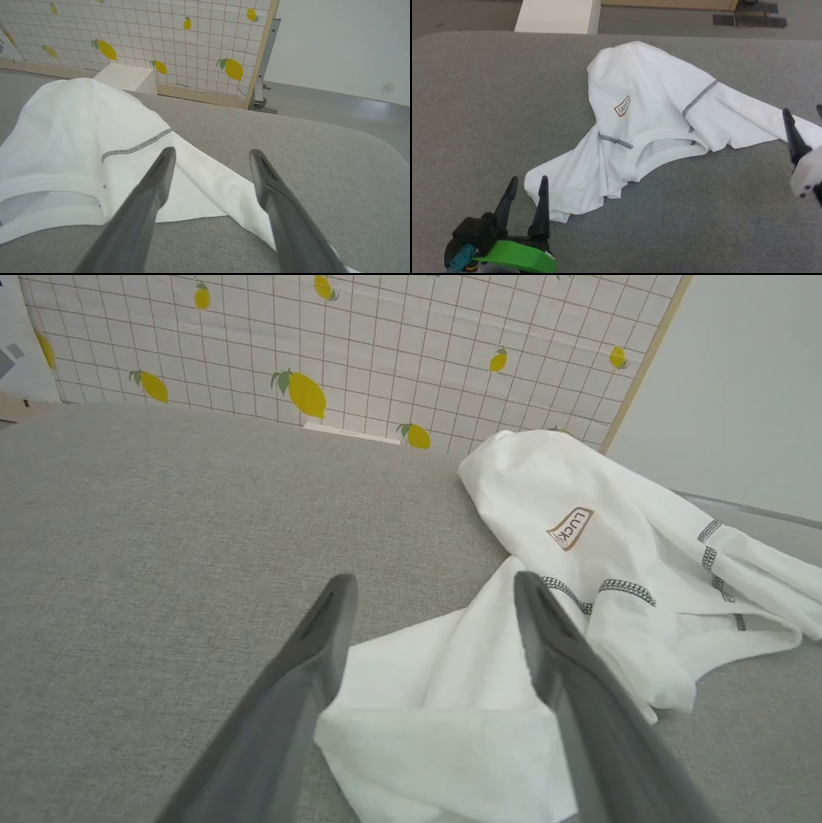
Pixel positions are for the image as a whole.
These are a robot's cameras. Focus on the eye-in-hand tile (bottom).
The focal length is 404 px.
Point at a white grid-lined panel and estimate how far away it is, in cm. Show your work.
Location: (355, 341)
Opposite edges: (56, 365), (641, 365)
Size in pixels = 641 − 56 = 585 px
Actual size ≈ 123.0 cm
Distance from the camera = focal length × actual size ÷ size in pixels = 404 × 123.0 ÷ 585 = 84.9 cm
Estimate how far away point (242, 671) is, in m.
0.189
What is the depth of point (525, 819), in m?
0.140
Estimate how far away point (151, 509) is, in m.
0.264
